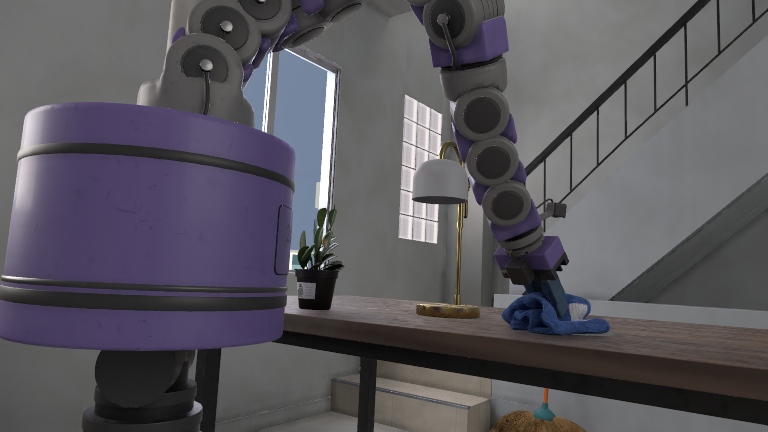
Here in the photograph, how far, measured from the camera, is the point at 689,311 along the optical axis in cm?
236.2

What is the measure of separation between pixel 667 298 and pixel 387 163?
2.128 m

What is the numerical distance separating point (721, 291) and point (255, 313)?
3622 mm

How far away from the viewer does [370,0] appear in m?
3.578

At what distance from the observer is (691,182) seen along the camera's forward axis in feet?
8.314

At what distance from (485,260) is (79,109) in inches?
152.34

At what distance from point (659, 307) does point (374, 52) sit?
2.399 m

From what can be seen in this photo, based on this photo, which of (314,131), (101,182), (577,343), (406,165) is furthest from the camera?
(314,131)

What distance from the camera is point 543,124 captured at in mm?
4215

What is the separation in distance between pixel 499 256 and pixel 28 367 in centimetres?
188.3

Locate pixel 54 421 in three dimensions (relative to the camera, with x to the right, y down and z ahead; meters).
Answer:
(-1.237, 0.771, 1.957)

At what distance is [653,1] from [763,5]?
68.2cm

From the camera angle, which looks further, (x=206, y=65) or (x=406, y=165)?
(x=406, y=165)

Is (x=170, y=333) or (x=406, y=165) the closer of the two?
(x=170, y=333)

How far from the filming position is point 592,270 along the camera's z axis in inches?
108.50

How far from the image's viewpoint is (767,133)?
2378 millimetres

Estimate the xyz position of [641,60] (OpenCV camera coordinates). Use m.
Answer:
(1.361, -0.822, 2.756)

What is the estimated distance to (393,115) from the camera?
3.809m

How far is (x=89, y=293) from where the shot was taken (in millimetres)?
532

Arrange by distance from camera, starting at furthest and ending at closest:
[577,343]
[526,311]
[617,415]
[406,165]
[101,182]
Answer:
1. [406,165]
2. [617,415]
3. [526,311]
4. [577,343]
5. [101,182]

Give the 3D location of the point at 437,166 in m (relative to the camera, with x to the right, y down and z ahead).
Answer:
(0.107, -0.099, 1.039)

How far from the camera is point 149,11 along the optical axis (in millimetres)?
2309

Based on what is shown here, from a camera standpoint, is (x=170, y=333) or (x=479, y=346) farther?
(x=479, y=346)
